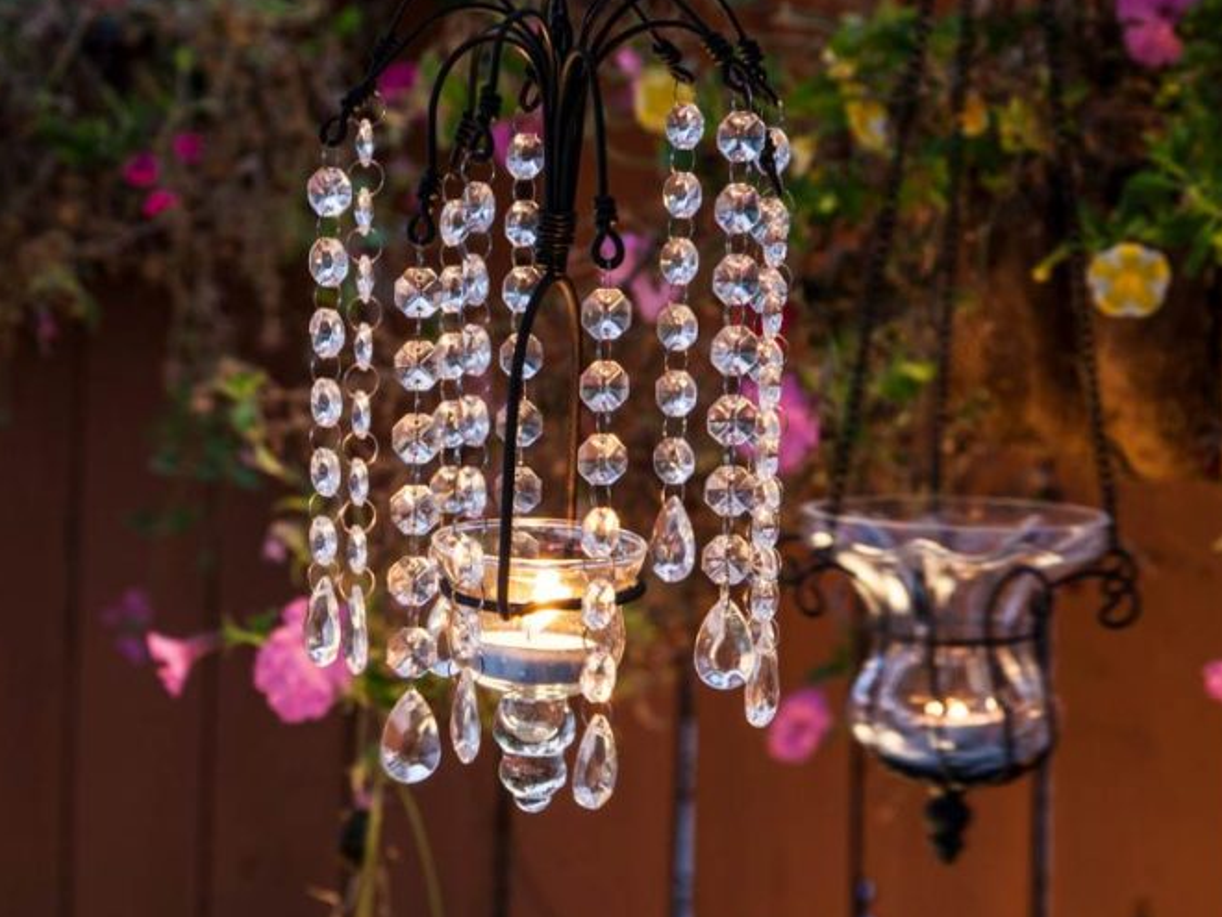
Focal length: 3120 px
**Question:** Grasp planning: width of the pink petunia flower at (x=297, y=673)?
**Answer:** 4.8 centimeters

**Question:** Which object, the crystal bead strand at (x=767, y=447) or the pink petunia flower at (x=297, y=673), has more distance to the camera?
**Answer:** the pink petunia flower

**Question:** the crystal bead strand at (x=767, y=447) vs the clear glass candle holder at (x=954, y=627), which is bigger irl
**Answer:** the crystal bead strand

**Question:** Work out how far the clear glass candle holder at (x=954, y=627) is from the pink petunia flower at (x=297, y=673).
**Answer:** 29.5 centimeters

